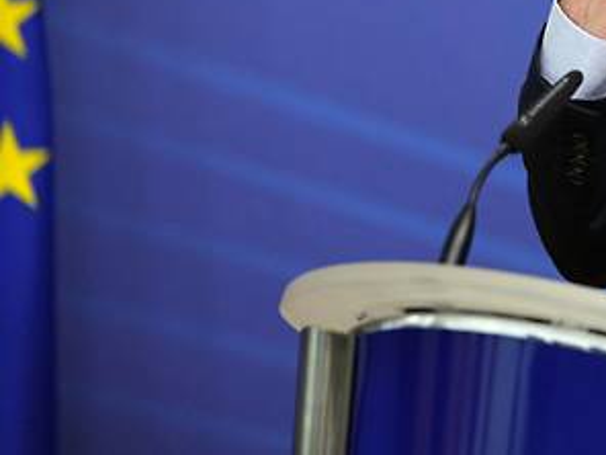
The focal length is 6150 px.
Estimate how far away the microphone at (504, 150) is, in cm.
428.0
